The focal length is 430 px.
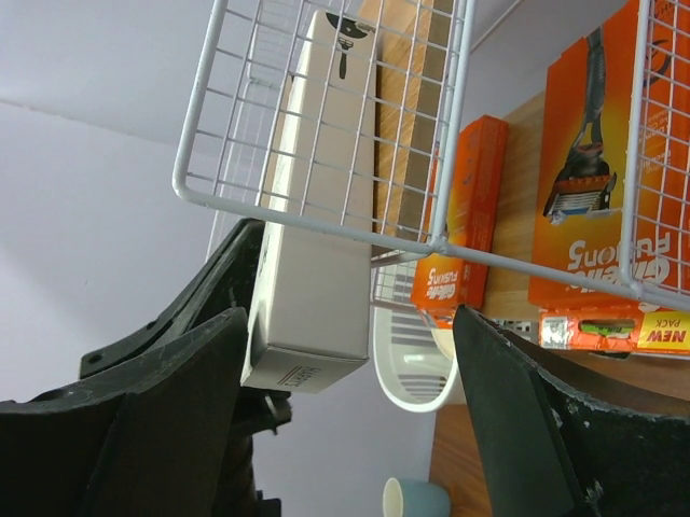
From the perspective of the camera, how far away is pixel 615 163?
228 millimetres

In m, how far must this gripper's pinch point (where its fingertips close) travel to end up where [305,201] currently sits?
0.05

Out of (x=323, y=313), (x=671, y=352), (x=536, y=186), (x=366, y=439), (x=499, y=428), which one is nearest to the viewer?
(x=499, y=428)

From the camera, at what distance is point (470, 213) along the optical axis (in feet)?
1.21

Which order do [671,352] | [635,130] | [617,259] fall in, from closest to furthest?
[635,130], [671,352], [617,259]

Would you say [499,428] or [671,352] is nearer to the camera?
[499,428]

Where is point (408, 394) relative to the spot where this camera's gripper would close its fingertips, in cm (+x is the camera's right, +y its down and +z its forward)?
(9.3, 20.0, 56.3)

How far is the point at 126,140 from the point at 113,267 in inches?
9.31

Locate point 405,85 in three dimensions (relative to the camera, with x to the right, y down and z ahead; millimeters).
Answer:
(17, -58, 137)

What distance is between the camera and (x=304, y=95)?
0.13 m

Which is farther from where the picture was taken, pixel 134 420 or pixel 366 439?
pixel 366 439

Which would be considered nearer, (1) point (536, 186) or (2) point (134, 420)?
(2) point (134, 420)

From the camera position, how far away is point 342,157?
5.09 inches

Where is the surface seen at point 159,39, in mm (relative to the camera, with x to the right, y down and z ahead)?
(-261, -303, 561)

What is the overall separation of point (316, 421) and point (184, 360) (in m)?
0.79

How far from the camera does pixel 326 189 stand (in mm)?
126

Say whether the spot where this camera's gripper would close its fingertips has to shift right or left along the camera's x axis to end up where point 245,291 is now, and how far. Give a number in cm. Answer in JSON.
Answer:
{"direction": "left", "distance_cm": 5.3}

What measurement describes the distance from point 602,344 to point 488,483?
0.15m

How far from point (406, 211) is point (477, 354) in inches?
1.91

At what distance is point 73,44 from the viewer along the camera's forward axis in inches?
23.05

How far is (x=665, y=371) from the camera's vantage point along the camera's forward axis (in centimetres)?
44.8

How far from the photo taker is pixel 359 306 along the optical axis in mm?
130

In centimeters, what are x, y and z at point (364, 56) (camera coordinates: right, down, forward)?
(0.4, -6.8, 13.7)

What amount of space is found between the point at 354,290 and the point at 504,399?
0.05 meters

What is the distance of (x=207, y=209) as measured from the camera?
31.76 inches

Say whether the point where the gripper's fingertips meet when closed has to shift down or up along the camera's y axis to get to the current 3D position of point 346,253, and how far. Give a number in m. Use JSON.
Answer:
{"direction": "up", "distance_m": 0.021}

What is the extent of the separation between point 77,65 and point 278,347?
2.366 feet
